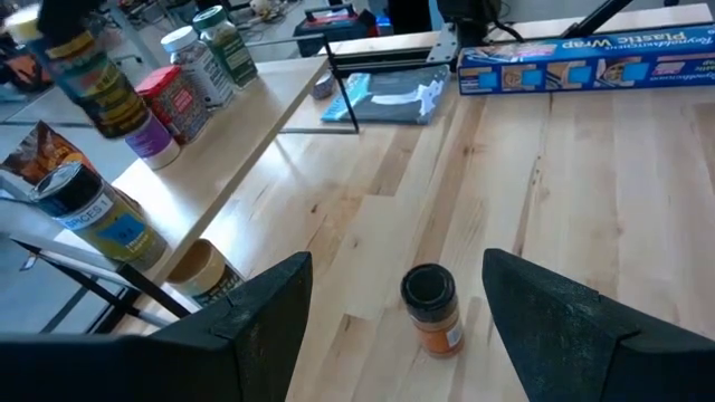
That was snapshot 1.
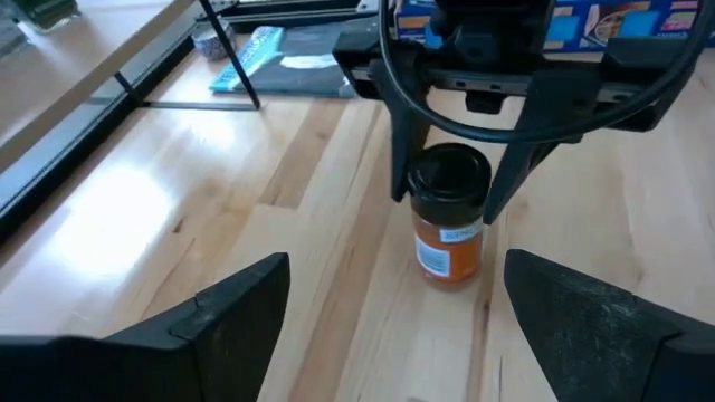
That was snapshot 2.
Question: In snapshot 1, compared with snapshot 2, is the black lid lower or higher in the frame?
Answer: lower

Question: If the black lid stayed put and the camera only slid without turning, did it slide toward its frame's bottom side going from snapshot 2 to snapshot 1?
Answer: no

